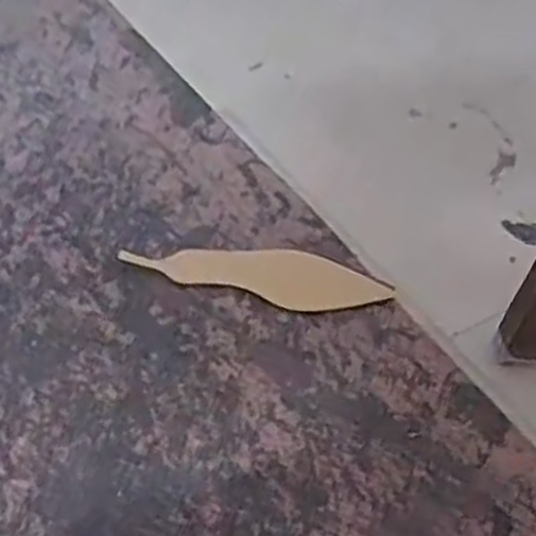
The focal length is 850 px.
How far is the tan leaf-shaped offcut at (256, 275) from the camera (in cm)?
84.4
